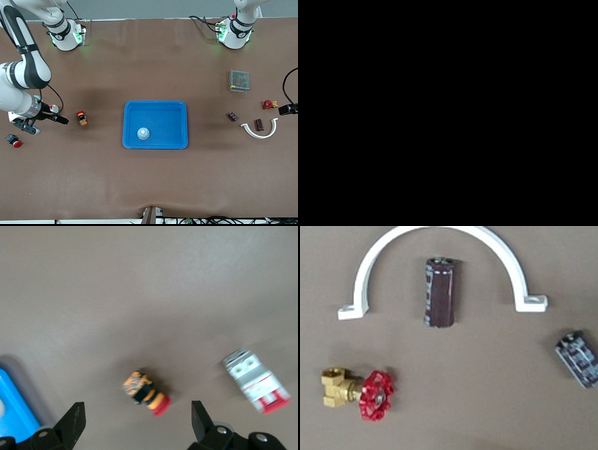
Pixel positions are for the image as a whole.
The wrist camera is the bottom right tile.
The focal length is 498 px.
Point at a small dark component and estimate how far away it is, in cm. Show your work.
Position in the image: (580, 358)
Edge pixels: (564, 335), (595, 383)
Span in the image = sqrt((595 - 564)^2 + (383 - 335)^2) = 57 px
Physical span: about 5.1 cm
Distance from the camera = focal length * physical span / span in the image = 498 * 5.1 / 57 = 44.6 cm
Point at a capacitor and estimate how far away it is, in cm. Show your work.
Position in the image: (439, 291)
Edge pixels: (440, 328), (442, 257)
Span in the image = sqrt((442 - 440)^2 + (328 - 257)^2) = 71 px
Physical span: about 6.6 cm
Distance from the camera = focal length * physical span / span in the image = 498 * 6.6 / 71 = 46.3 cm
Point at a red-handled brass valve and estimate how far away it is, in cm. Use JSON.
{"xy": [364, 391], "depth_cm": 48.4}
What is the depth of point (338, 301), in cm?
50.8
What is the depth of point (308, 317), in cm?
51.9
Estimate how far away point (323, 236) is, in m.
0.49
